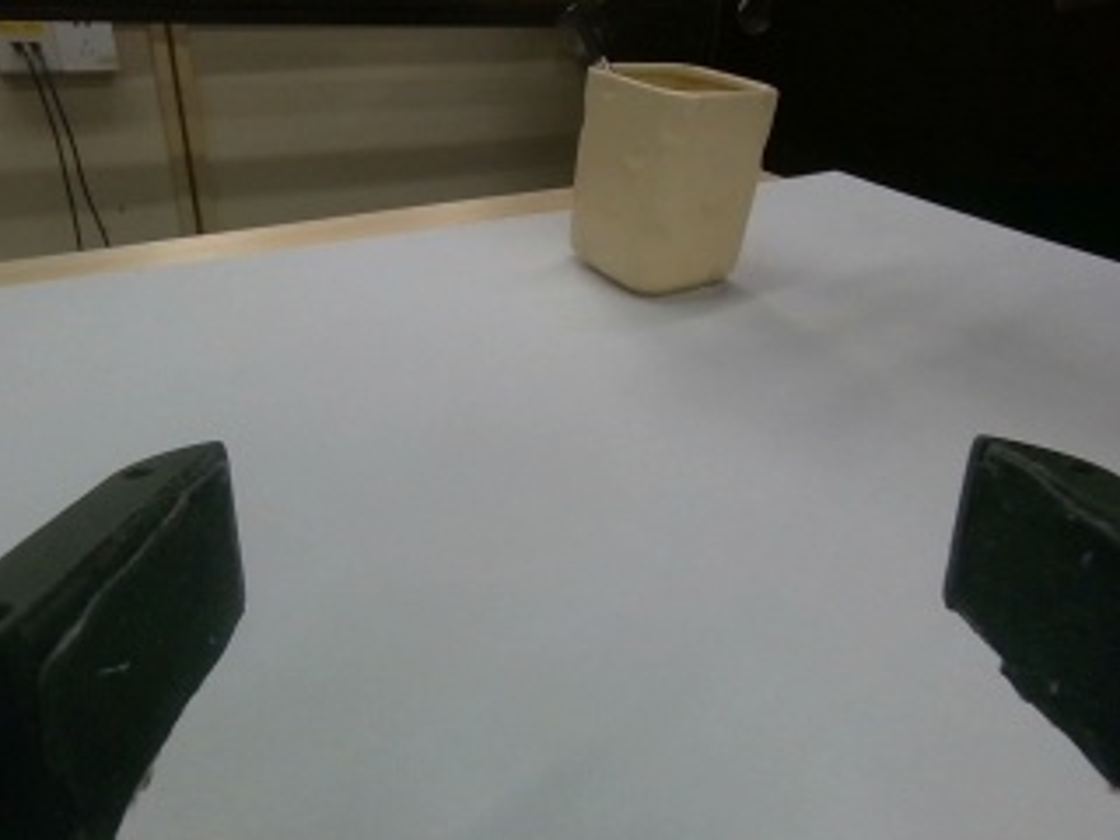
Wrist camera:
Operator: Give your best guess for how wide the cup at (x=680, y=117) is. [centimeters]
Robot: 9.7 cm
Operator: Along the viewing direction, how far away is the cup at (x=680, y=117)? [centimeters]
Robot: 36.7 cm
